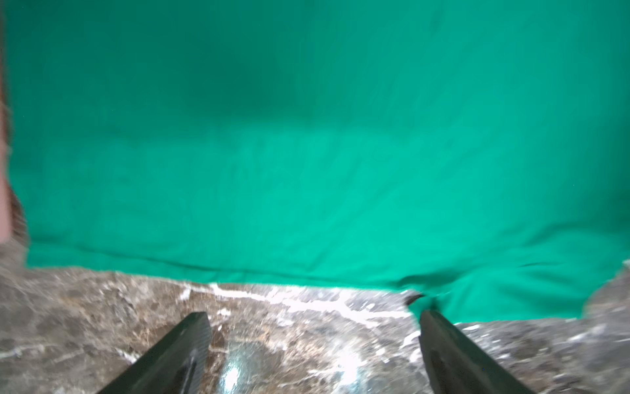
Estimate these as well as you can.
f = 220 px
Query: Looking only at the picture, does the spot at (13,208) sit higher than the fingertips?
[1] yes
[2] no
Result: [1] yes
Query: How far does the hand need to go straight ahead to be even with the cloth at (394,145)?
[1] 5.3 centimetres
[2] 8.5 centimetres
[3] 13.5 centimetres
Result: [3] 13.5 centimetres
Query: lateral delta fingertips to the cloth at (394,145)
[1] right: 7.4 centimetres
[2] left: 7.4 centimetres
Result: [1] right: 7.4 centimetres
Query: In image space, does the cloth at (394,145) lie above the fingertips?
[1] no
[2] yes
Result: [2] yes
